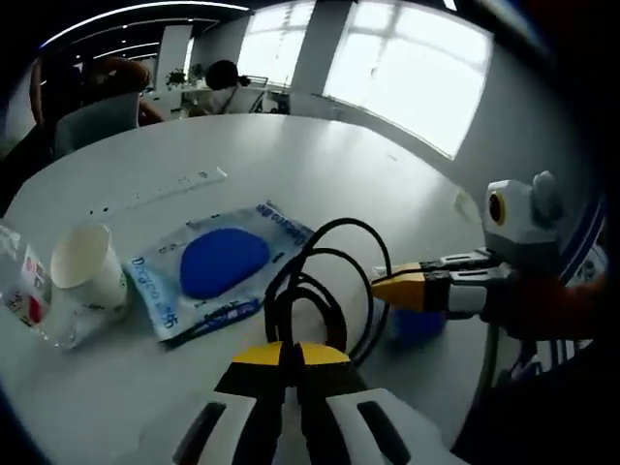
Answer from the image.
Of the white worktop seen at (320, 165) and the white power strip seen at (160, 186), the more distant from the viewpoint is the white worktop.
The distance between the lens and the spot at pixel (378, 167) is 0.541 m.
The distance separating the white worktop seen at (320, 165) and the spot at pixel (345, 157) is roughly 0.122 m.
